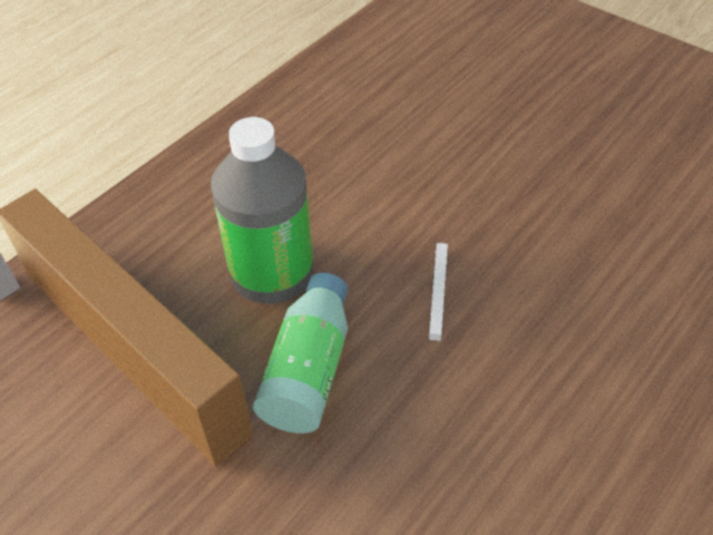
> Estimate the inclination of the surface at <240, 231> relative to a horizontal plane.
90°
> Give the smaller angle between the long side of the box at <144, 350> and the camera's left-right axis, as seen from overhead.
44°
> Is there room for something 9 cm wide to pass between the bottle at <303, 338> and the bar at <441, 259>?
no
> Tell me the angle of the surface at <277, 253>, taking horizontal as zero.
90°
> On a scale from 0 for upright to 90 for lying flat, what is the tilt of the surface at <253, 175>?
36°
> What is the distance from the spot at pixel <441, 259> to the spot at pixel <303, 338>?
15 cm
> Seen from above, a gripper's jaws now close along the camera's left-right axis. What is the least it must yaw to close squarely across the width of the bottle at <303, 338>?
14°
